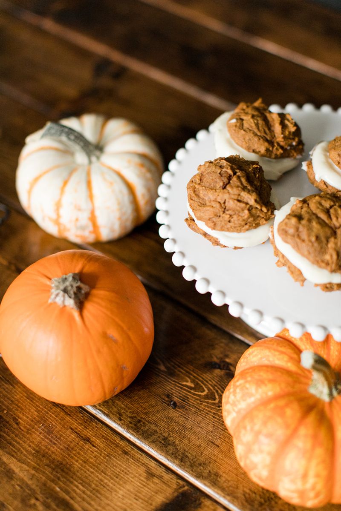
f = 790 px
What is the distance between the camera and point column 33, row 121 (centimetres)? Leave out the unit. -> 70.1
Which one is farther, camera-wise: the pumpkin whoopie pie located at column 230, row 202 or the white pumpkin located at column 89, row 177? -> white pumpkin
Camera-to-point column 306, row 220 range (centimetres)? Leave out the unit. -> 46.4
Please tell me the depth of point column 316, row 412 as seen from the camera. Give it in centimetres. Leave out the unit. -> 46.0
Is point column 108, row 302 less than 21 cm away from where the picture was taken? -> no
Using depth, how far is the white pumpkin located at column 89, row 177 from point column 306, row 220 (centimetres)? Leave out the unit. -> 18.8
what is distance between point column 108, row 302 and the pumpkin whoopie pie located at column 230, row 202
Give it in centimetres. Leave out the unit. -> 9.9
